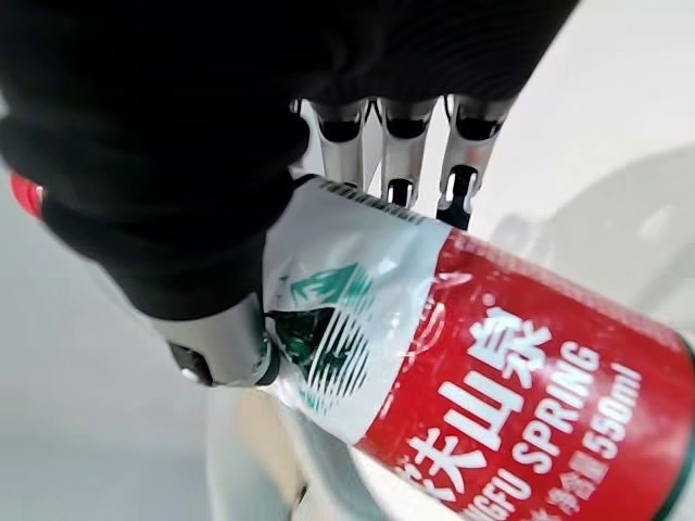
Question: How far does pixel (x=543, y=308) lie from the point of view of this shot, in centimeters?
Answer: 8.4 centimeters

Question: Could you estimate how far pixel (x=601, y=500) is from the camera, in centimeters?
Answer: 7.5 centimeters

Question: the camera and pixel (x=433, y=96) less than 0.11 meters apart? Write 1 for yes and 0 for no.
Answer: 1

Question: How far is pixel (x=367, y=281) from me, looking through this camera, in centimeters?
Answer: 9.1 centimeters

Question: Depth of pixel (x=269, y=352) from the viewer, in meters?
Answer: 0.094 meters

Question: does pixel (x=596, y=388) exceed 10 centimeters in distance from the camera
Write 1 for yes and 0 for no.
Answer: 0

